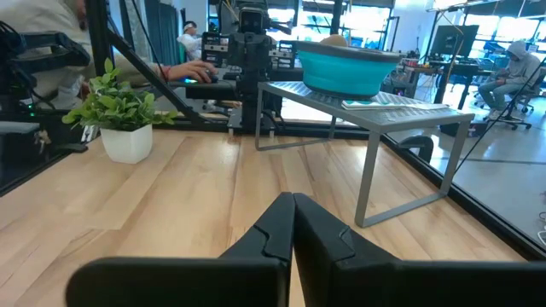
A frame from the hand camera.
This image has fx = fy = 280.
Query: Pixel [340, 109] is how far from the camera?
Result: Its depth is about 0.39 m.
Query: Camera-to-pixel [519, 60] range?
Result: Maybe 3.74 m.
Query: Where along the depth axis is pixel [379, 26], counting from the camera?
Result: Looks like 4.11 m.
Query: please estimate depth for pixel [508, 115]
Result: Its depth is about 4.31 m.
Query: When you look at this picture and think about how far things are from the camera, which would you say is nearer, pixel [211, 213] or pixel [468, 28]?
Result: It looks like pixel [211, 213] is nearer.
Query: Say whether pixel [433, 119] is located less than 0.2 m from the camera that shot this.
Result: no
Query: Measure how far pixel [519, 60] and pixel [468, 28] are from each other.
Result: Around 0.81 m.
